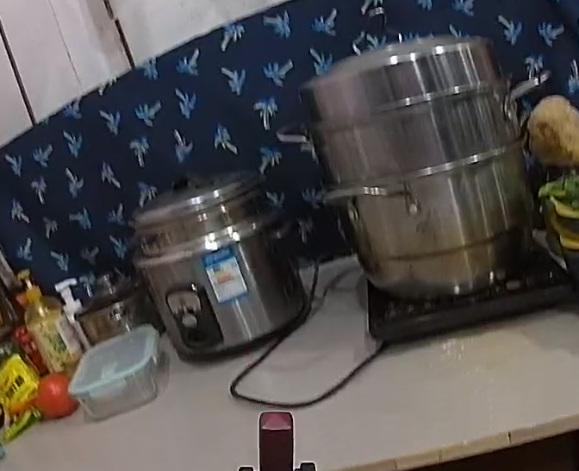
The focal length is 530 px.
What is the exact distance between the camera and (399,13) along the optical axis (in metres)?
0.92

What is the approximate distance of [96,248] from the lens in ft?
3.80

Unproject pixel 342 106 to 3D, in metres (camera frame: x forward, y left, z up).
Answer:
(0.654, -0.065, 0.163)

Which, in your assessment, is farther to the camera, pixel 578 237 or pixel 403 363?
pixel 403 363

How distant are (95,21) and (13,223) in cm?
50.6

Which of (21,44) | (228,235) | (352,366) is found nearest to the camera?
(352,366)

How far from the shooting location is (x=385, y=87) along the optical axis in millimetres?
611

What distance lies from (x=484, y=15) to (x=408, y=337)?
2.085ft

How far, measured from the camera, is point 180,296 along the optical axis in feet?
2.60

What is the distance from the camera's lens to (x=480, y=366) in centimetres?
58.3

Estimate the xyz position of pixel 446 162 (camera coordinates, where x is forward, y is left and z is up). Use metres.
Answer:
(0.616, -0.185, 0.092)

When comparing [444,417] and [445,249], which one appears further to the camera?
[445,249]

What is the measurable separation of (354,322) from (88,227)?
25.87 inches

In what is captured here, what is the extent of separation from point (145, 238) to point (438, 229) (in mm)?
446

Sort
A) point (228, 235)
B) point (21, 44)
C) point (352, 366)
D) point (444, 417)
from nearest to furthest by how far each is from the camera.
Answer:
point (444, 417)
point (352, 366)
point (228, 235)
point (21, 44)

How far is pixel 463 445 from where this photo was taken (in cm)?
46.6

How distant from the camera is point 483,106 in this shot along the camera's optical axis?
61.2 cm

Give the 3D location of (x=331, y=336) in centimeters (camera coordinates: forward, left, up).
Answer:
(78.5, -6.3, -15.0)

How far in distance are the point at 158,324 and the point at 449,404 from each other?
64.8cm

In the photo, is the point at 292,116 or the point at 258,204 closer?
the point at 258,204

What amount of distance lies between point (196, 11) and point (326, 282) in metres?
0.64

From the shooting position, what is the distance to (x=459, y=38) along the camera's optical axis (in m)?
0.62

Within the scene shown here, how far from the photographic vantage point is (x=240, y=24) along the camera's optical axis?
96.0 cm
